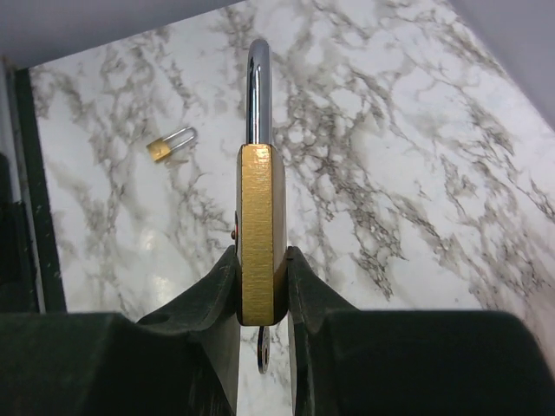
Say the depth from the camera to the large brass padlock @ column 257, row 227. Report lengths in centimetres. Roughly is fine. Somewhere near 9 cm.
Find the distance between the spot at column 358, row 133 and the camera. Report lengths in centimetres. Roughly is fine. Roughly 50 cm from the viewpoint.
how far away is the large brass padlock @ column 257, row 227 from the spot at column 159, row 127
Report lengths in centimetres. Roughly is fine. They're about 47 cm apart.
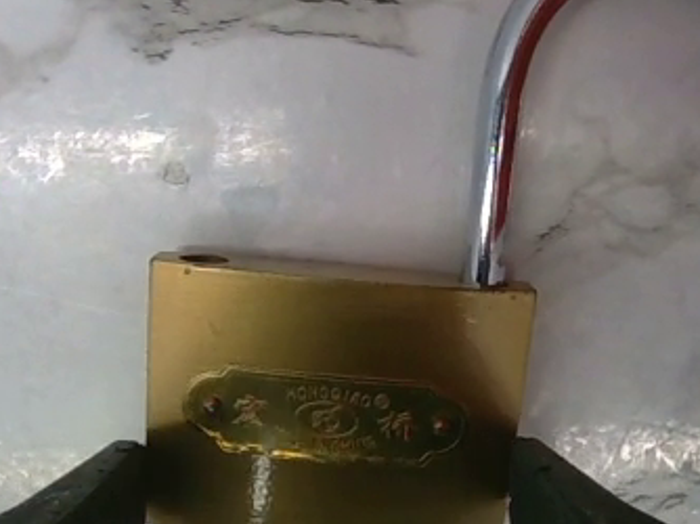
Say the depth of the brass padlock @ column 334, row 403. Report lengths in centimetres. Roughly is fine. Somewhere near 14 cm.
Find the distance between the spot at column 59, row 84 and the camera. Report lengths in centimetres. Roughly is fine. Roughly 15 cm from the viewpoint.
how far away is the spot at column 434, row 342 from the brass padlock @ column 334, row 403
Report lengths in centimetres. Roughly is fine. They're about 2 cm apart.
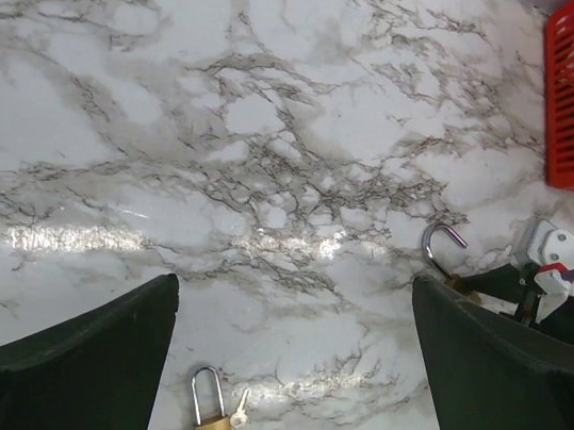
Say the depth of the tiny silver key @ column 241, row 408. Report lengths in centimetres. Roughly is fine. Somewhere near 37 cm.
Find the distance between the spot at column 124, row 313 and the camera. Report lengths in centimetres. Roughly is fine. Roughly 11 cm from the viewpoint.
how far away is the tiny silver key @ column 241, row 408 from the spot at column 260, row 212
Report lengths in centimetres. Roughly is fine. They're about 18 cm apart.
